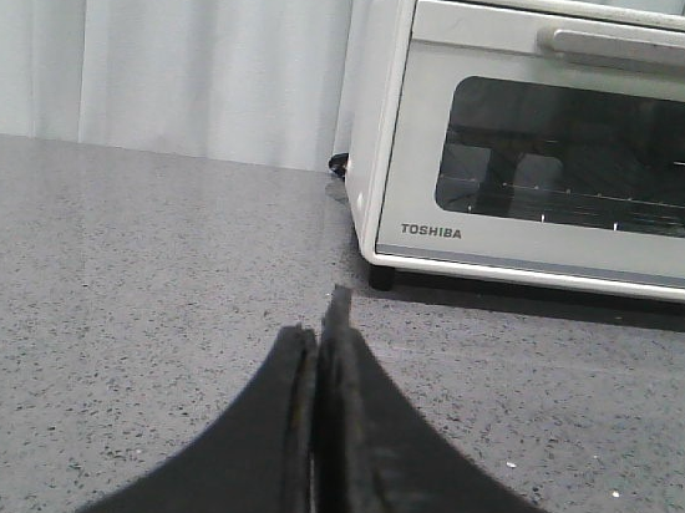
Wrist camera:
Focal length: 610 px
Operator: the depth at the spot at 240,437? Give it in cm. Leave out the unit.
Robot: 7.8
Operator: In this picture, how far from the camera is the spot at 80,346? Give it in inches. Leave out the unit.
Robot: 12.4
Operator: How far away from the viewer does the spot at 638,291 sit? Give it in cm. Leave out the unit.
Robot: 40.8
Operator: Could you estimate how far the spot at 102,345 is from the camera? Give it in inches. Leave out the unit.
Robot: 12.5
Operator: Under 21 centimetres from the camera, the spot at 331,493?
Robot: yes
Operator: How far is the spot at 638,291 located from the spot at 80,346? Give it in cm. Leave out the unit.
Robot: 34.2
